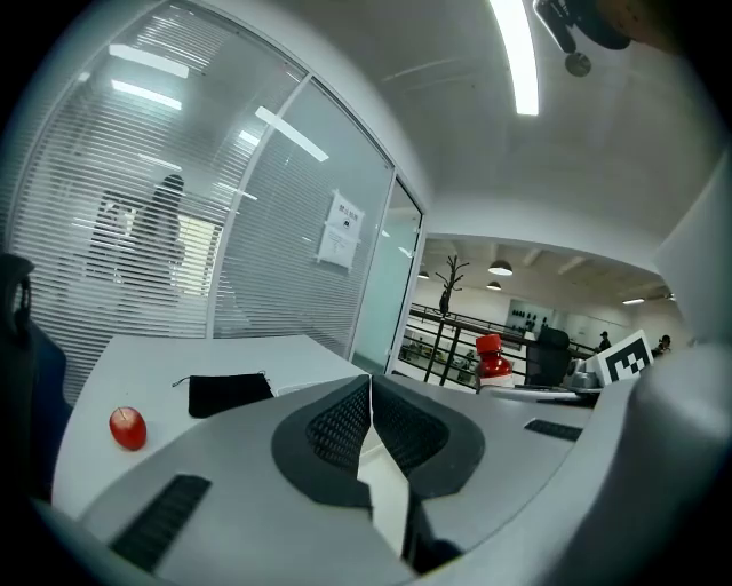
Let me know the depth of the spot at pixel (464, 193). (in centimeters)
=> Roughly 203.1 cm
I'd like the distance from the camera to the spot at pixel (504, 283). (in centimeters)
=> Roughly 361.2 cm
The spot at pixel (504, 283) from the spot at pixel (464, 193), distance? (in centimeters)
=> Roughly 282.7 cm
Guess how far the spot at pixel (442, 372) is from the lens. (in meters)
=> Roughly 2.133 m
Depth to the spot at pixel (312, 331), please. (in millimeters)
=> Roughly 1098 mm
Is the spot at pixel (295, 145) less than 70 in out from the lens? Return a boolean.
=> True
